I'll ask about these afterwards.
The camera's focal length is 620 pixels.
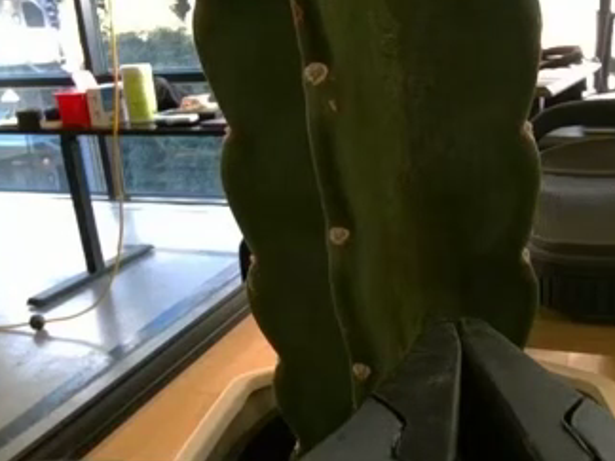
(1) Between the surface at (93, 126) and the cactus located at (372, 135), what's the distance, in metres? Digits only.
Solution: 2.46
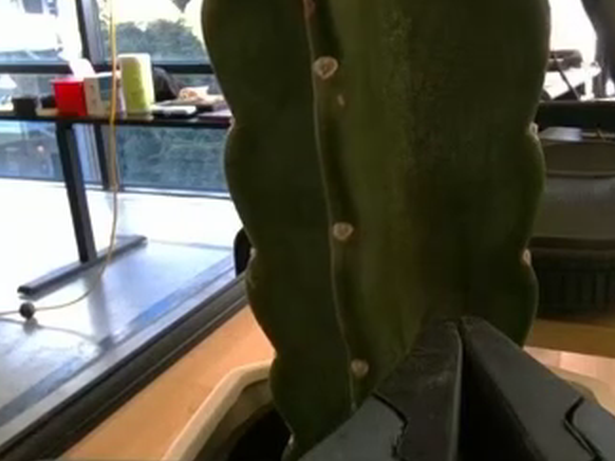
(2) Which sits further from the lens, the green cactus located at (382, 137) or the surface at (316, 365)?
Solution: surface at (316, 365)
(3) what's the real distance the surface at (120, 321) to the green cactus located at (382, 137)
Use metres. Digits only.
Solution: 2.64
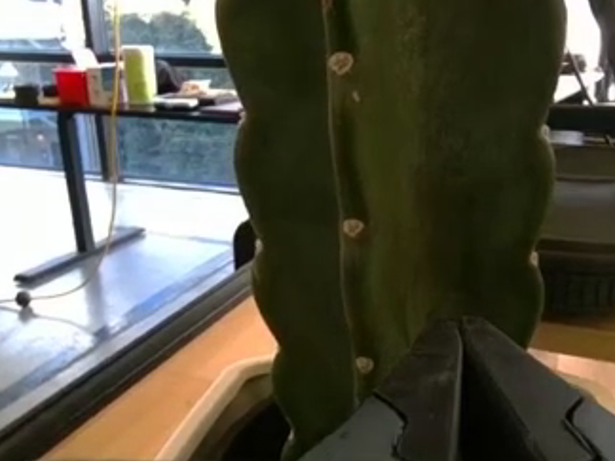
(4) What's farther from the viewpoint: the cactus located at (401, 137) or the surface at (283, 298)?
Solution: surface at (283, 298)
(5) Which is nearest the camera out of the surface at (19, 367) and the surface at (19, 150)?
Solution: surface at (19, 367)
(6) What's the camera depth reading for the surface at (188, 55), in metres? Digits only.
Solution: 3.87
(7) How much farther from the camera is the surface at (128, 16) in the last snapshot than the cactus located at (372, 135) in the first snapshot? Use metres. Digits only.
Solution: 3.85
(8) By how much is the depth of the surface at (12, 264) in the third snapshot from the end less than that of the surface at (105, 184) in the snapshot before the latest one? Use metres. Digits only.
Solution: 0.63
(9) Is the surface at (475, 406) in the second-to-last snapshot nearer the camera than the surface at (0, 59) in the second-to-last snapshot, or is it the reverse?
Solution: surface at (475, 406) in the second-to-last snapshot
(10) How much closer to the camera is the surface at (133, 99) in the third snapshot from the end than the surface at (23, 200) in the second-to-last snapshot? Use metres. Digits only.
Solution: 1.88
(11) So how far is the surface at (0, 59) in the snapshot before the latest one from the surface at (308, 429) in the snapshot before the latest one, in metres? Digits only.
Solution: 4.87
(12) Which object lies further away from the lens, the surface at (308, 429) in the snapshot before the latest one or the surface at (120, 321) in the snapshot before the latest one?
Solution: surface at (120, 321) in the snapshot before the latest one
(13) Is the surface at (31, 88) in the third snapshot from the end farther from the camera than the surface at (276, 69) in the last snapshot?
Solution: yes
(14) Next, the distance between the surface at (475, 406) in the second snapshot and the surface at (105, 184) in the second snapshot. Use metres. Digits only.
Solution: 4.25
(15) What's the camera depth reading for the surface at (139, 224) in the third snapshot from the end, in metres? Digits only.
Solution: 3.99
